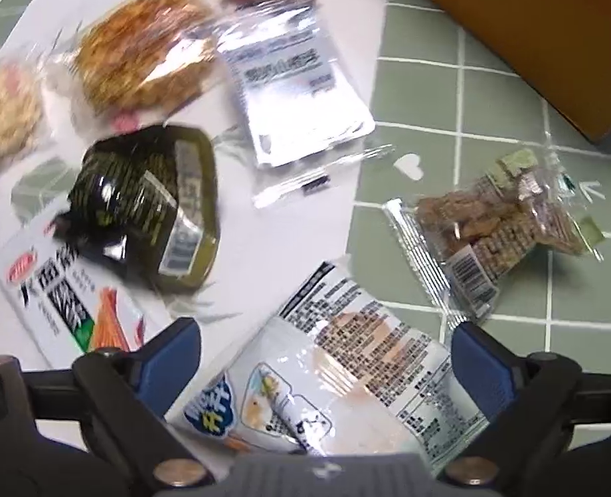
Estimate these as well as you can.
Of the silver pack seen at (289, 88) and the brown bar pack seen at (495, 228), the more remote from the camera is the silver pack.
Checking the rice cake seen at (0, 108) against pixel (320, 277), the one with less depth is pixel (320, 277).
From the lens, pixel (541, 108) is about 24.3 centimeters away.
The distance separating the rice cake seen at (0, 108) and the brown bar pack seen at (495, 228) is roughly 29.1 centimeters.
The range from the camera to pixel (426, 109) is 25.0 centimeters.
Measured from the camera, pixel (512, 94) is 24.8 centimeters away.
